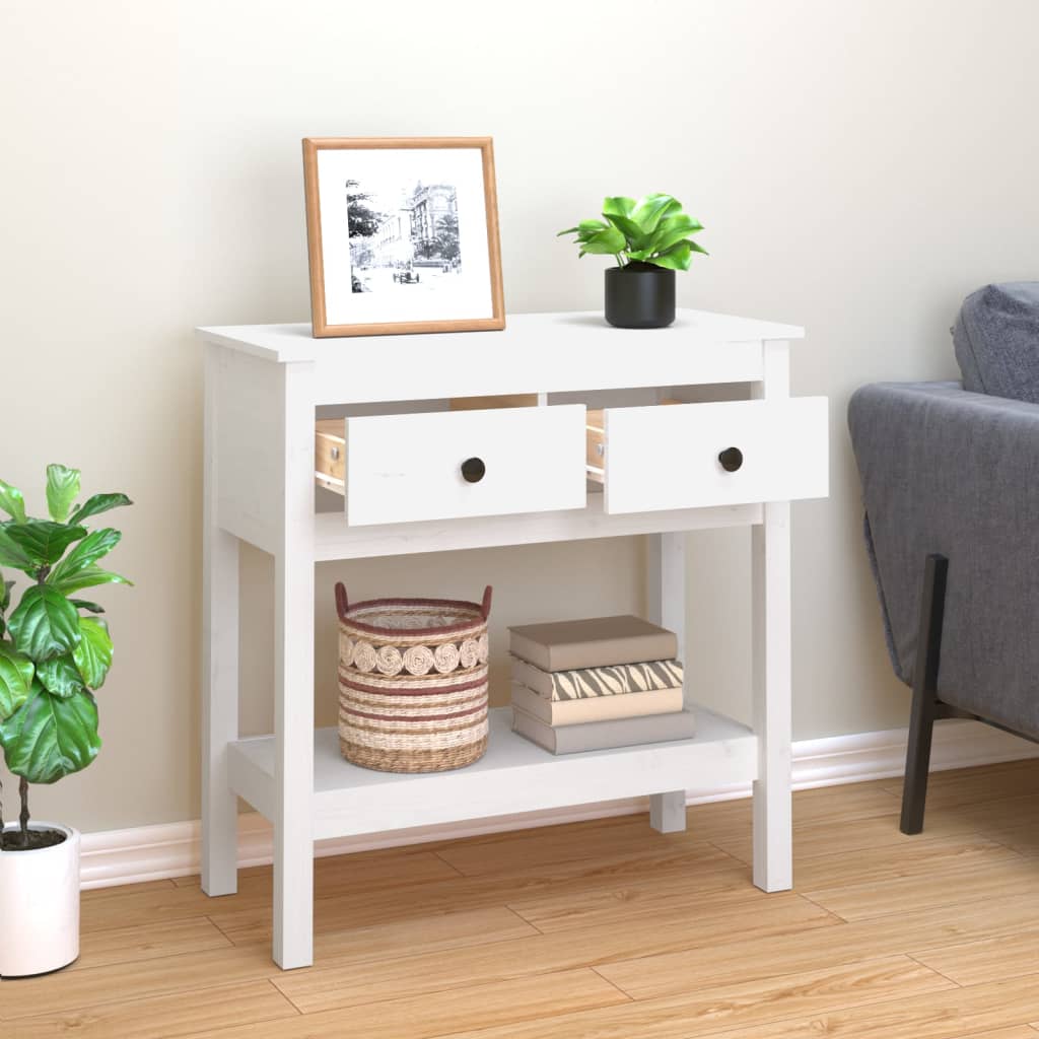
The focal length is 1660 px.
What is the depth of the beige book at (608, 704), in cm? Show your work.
Endpoints: (513, 704), (682, 709)
True size ≈ 22.4 cm
Apparent size = √((682 − 513)² + (709 − 704)²) = 169 px
Distance = focal length × true size / apparent size = 1660 × 22.4 / 169 = 220.0 cm
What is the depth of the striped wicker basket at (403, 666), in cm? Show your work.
Endpoints: (412, 598), (412, 773)
True size ≈ 21.7 cm
Apparent size = 773 − 598 = 175 px
Distance = focal length × true size / apparent size = 1660 × 21.7 / 175 = 205.8 cm
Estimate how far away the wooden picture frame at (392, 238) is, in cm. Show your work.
Endpoints: (306, 237), (500, 237)
True size ≈ 24.3 cm
Apparent size = 500 − 306 = 194 px
Distance = focal length × true size / apparent size = 1660 × 24.3 / 194 = 207.9 cm
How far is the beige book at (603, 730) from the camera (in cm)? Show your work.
Endpoints: (512, 729), (695, 732)
True size ≈ 24.3 cm
Apparent size = √((695 − 512)² + (732 − 729)²) = 183 px
Distance = focal length × true size / apparent size = 1660 × 24.3 / 183 = 220.4 cm
